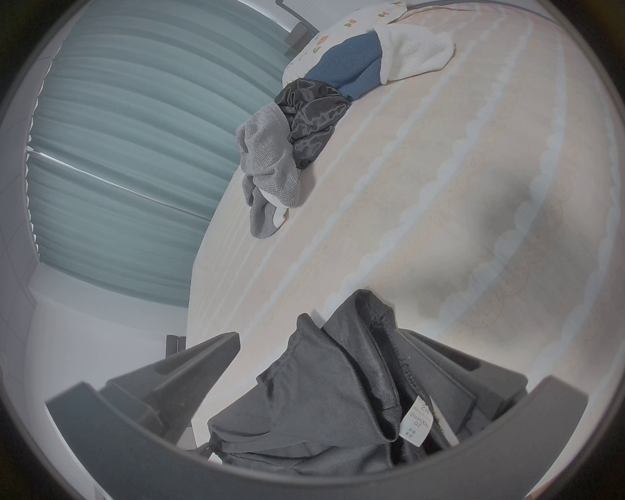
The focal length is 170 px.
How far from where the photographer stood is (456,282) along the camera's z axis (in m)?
0.098

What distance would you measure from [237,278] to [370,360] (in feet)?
1.221

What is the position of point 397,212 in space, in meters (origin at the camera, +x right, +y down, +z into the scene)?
(0.081, -0.036, 0.147)

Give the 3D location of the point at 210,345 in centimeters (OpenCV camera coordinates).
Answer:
(-4.9, 4.6, 6.7)

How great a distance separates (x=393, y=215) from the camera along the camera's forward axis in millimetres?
150

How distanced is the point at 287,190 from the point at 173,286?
8.502ft

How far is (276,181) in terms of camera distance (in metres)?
0.229

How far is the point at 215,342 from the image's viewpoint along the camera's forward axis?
0.071 meters

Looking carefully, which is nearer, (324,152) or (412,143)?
(412,143)

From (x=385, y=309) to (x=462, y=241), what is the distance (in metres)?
0.080

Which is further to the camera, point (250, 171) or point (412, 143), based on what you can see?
point (250, 171)

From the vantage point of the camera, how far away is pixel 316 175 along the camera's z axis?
264 millimetres

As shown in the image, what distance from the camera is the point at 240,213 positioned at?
560mm

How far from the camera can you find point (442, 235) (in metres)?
0.113

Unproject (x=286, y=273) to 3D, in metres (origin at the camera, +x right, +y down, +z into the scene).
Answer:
(-0.038, 0.034, 0.246)

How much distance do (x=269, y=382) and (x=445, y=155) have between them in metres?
0.335

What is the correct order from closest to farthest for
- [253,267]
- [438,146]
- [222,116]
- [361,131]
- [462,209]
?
[462,209] → [438,146] → [361,131] → [253,267] → [222,116]

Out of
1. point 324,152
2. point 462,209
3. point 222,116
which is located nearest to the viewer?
point 462,209

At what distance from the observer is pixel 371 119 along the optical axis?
8.09 inches

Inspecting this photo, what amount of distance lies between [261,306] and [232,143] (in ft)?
4.629

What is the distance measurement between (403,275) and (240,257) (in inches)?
15.47

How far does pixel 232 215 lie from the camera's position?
0.652 meters

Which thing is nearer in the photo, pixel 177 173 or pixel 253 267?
pixel 253 267
